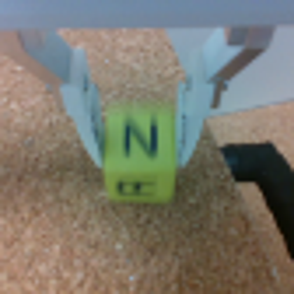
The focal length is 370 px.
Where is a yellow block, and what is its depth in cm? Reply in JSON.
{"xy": [141, 162], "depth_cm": 17.5}
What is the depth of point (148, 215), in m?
0.197
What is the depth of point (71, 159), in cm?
21.7
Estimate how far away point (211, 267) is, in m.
0.181
